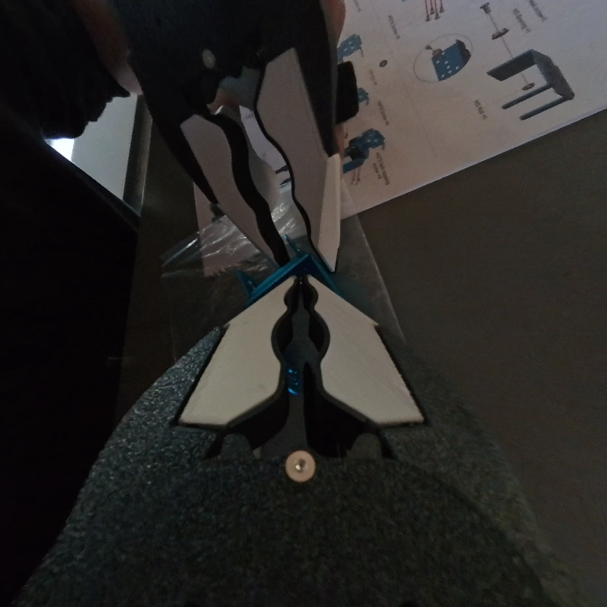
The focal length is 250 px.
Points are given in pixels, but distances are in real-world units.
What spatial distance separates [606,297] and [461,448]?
12.3cm

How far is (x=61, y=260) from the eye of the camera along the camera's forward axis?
213 millimetres

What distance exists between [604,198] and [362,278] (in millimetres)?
119

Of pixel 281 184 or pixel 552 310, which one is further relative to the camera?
pixel 281 184

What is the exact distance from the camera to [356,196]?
0.173 metres

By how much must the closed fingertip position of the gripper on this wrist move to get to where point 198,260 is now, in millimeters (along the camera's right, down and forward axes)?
(-90, -22, 68)

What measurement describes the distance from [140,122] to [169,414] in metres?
2.172

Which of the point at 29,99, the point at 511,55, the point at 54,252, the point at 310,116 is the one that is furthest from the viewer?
the point at 29,99

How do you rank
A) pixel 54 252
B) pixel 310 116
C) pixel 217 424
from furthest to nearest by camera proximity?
1. pixel 54 252
2. pixel 310 116
3. pixel 217 424

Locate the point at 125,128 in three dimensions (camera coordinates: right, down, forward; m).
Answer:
(-1.072, -1.055, 1.538)

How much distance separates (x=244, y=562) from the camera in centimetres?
4.0

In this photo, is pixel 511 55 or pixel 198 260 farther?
pixel 198 260

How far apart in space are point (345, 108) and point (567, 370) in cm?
16.3

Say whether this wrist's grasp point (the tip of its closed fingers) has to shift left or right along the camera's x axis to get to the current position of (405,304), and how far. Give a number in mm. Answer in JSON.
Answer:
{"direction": "right", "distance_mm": 61}

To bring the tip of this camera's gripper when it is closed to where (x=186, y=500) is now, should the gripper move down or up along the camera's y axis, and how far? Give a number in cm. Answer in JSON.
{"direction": "down", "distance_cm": 5.1}

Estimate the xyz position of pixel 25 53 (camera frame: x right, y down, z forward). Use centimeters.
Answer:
(-23.6, -21.2, 21.6)

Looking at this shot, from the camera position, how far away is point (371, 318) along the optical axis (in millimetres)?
156

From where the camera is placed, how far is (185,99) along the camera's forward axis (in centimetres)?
12.2

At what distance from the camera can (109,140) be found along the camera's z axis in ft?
4.776

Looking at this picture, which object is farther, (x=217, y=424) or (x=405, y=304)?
(x=405, y=304)

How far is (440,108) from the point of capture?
0.160 metres

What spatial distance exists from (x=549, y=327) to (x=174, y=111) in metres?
0.212

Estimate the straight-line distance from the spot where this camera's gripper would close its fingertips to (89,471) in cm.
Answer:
24.1

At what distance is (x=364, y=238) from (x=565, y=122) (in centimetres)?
11.5

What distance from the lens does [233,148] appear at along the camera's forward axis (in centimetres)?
13.0

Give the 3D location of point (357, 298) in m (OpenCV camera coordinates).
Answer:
(0.034, -0.003, 0.162)

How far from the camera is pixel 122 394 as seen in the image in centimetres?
23.1
